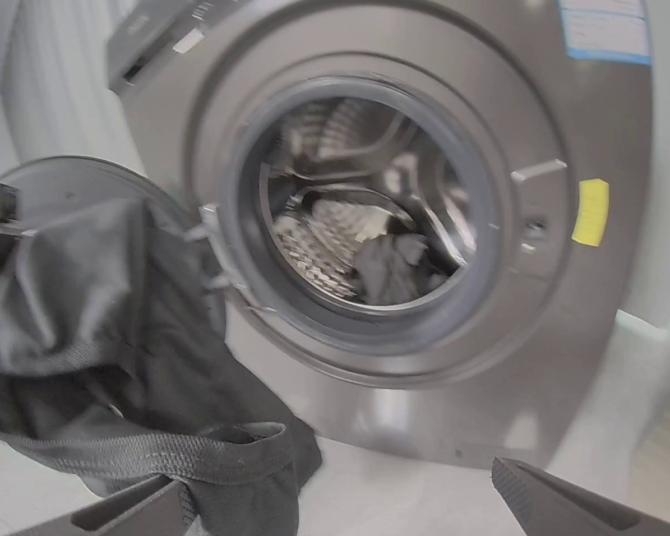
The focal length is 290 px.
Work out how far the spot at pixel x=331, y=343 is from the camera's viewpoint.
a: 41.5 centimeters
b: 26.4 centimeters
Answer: a
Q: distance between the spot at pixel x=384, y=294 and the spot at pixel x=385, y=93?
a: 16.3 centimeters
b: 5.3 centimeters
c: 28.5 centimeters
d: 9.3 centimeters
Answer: c
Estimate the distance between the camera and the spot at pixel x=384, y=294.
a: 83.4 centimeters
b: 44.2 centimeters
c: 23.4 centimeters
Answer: b
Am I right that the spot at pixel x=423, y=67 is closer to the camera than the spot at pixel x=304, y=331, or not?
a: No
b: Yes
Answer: b
